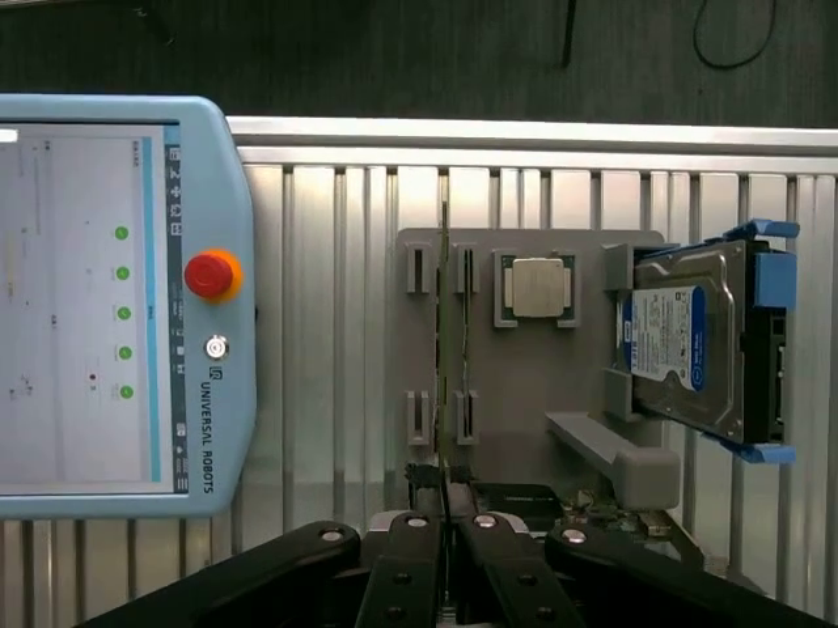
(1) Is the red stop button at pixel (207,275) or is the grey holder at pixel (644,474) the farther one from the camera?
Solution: red stop button
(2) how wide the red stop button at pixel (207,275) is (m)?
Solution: 0.030
